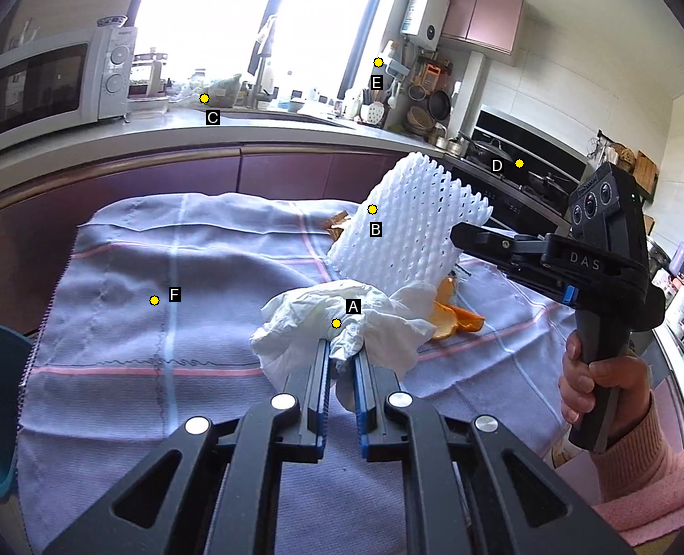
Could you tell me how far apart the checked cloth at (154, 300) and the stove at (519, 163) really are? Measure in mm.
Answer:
2076
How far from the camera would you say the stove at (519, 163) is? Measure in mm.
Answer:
1531
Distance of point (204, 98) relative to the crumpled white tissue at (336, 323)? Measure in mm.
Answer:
1128
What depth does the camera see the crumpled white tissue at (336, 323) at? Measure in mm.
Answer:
119
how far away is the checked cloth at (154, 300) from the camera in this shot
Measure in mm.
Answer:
200
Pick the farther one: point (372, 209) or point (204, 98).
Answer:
point (204, 98)
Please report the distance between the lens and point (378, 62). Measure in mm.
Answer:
1406
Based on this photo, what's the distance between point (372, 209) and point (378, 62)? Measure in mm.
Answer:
1788
